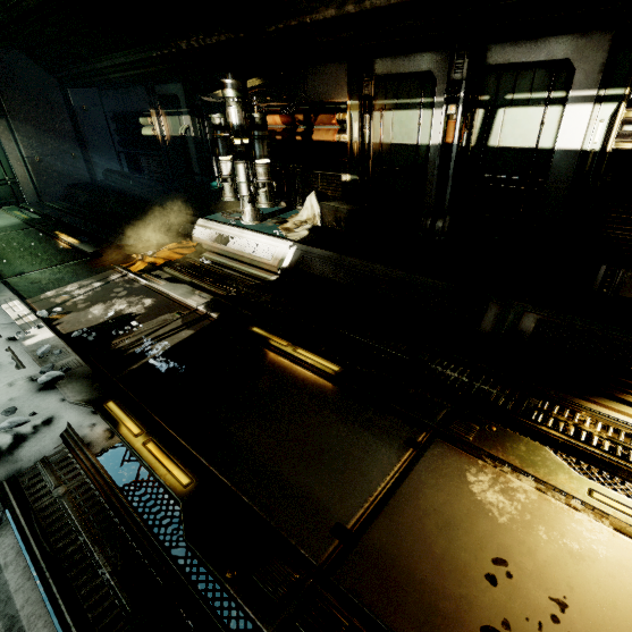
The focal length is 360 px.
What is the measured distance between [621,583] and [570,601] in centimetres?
35

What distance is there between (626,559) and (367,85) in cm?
685

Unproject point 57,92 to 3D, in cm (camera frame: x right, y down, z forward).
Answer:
(-798, -691, 1185)

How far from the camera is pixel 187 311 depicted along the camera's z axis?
16.8ft

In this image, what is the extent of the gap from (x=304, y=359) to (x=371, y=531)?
76.1 inches

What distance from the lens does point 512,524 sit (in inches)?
89.1

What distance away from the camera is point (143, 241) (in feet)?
25.8

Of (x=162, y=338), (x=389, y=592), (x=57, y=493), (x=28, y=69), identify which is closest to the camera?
(x=389, y=592)

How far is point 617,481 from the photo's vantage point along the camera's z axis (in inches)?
100

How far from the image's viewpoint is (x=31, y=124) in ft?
38.1

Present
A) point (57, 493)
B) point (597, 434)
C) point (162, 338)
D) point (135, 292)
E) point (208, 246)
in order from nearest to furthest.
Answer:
point (57, 493) < point (597, 434) < point (162, 338) < point (135, 292) < point (208, 246)

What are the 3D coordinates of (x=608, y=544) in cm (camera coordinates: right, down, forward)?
(181, 141, 212)

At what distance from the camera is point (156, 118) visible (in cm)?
1085

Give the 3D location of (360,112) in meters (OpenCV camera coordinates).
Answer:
(0.80, -3.57, 6.47)

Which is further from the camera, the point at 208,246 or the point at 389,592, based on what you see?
the point at 208,246

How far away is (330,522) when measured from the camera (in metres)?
2.36

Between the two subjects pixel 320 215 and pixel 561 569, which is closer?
pixel 561 569

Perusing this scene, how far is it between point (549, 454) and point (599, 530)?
564 mm

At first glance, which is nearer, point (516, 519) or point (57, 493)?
point (516, 519)

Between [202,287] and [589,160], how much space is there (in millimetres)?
5666

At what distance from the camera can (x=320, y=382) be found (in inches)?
143

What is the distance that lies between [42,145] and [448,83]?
12602 millimetres

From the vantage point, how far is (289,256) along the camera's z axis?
6139 millimetres
